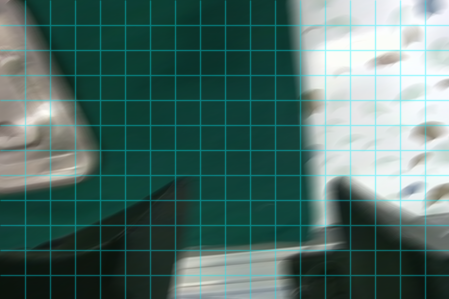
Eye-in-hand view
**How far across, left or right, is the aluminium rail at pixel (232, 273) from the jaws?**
left 3.2 centimetres

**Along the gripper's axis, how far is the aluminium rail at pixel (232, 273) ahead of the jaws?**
3.6 centimetres

